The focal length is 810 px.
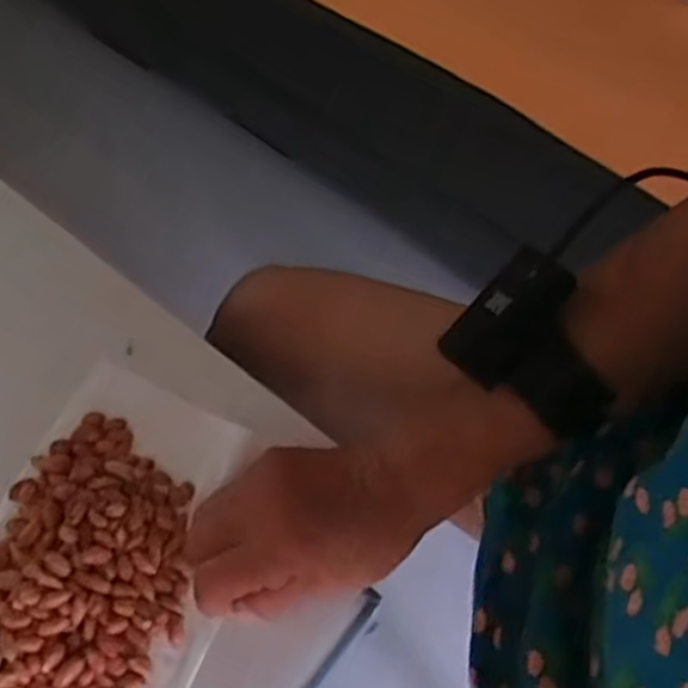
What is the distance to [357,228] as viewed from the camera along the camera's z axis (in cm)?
115.2

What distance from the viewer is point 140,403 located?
489 millimetres

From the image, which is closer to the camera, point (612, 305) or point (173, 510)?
point (612, 305)

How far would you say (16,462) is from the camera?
0.487 metres

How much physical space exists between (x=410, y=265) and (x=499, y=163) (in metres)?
0.401

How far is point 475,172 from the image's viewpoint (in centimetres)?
80.1

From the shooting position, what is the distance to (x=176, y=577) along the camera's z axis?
0.446 m

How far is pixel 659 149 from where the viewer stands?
866mm

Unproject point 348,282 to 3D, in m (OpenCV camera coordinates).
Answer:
(0.003, -0.045, 0.569)

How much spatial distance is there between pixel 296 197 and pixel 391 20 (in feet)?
1.087

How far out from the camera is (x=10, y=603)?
1.412 feet

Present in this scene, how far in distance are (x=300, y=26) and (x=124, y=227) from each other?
0.580m

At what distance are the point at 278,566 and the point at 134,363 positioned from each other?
162mm

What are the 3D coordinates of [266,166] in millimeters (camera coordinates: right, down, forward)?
(-111, -257, 1145)

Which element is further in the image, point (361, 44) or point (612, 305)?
point (361, 44)

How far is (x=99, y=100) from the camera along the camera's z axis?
1.164 metres

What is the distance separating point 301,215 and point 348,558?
2.709ft

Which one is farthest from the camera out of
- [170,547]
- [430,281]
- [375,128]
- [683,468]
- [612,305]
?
[430,281]

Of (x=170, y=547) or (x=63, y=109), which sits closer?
(x=170, y=547)

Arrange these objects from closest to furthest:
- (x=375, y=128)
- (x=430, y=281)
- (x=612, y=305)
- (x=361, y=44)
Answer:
(x=612, y=305) < (x=361, y=44) < (x=375, y=128) < (x=430, y=281)

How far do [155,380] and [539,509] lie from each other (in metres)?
0.236

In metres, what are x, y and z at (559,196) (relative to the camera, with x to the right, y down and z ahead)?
(0.206, -0.142, 0.760)

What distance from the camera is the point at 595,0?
0.769m
